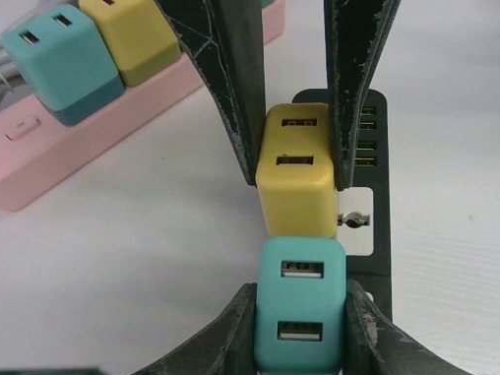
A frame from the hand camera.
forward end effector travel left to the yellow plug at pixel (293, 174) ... 0.022 m
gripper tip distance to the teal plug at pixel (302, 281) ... 0.029 m
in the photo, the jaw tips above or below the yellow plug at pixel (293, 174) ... below
